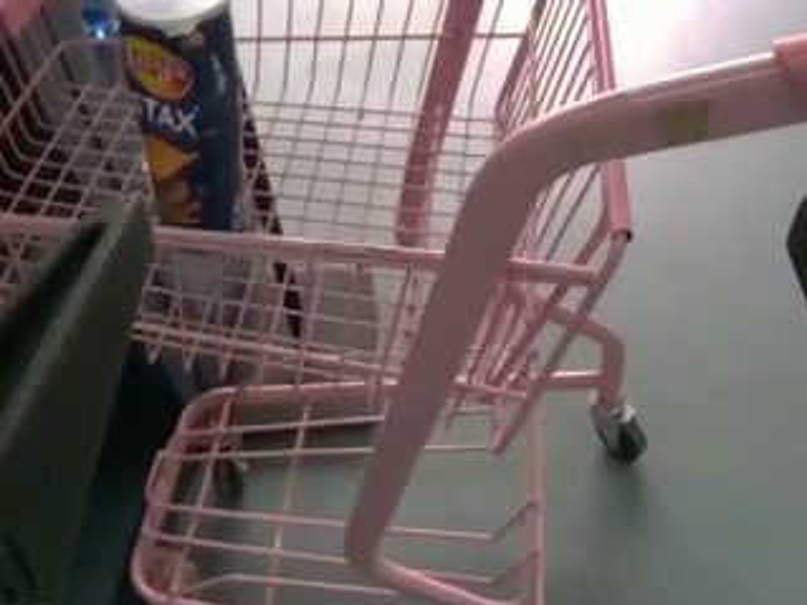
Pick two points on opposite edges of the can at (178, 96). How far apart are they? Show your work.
Actual size ≈ 6.8 cm
Edges: (138, 101), (239, 90)
Size in pixels = sqrt((239 - 138)^2 + (101 - 90)^2) = 102 px
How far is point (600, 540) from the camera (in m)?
1.087
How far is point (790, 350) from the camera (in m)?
1.245
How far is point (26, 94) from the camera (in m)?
0.676
